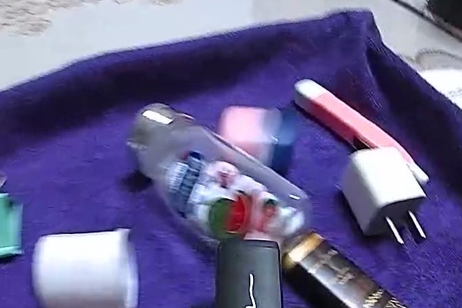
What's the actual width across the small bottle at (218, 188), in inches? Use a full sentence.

The small bottle at (218, 188) is roughly 1.3 inches across.

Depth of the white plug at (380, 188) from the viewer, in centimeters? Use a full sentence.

Relative to the camera, the white plug at (380, 188) sits at a depth of 16.3 centimeters.

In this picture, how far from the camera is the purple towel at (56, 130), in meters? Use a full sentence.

Along the camera's viewing axis, the purple towel at (56, 130) is 0.190 meters out.

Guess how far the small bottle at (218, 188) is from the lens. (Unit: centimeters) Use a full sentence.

From the lens, the small bottle at (218, 188) is about 14.9 centimeters away.

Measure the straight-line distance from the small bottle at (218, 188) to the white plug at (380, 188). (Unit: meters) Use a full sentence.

Measured point to point, the small bottle at (218, 188) and the white plug at (380, 188) are 0.066 meters apart.

